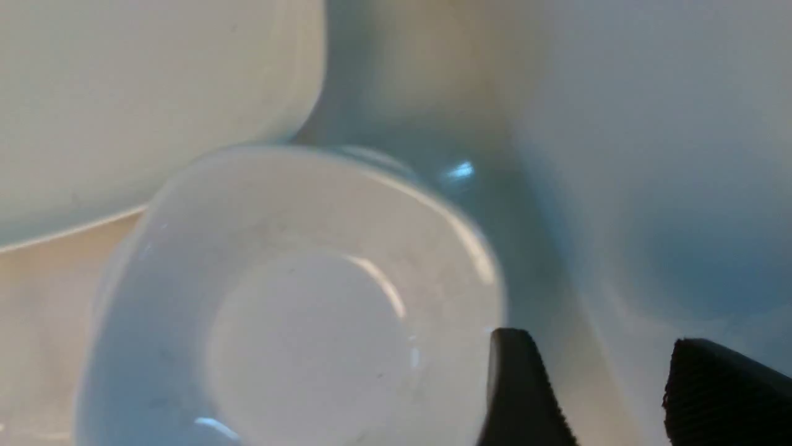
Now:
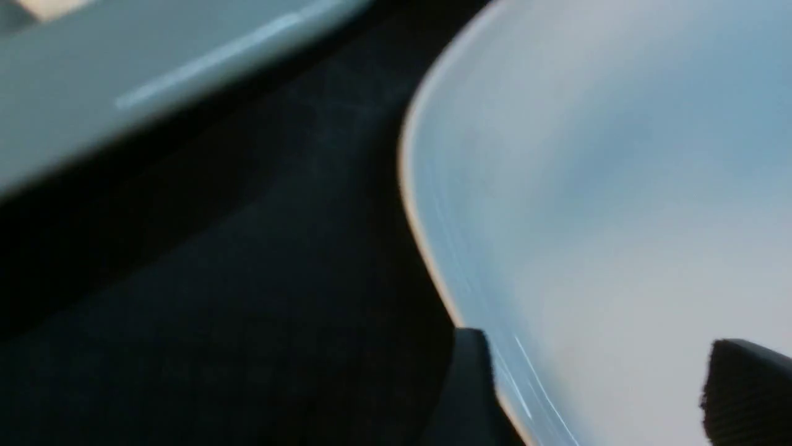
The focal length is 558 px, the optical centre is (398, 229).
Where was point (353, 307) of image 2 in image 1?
out of view
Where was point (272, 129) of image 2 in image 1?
out of view
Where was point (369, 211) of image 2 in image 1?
out of view
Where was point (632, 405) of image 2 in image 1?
out of view
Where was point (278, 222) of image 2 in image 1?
out of view
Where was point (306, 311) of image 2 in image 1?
out of view
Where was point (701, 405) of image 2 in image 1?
on the gripper
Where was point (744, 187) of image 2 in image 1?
out of view
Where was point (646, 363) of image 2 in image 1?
out of view
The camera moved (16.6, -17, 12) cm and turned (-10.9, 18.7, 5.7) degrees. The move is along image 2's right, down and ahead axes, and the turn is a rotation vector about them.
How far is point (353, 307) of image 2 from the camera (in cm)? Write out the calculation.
In image 1: out of view, so can't triangulate
Depth by eye: about 15.9 cm
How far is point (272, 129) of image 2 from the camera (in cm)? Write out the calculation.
In image 1: out of view, so can't triangulate
Depth by eye: about 15.3 cm
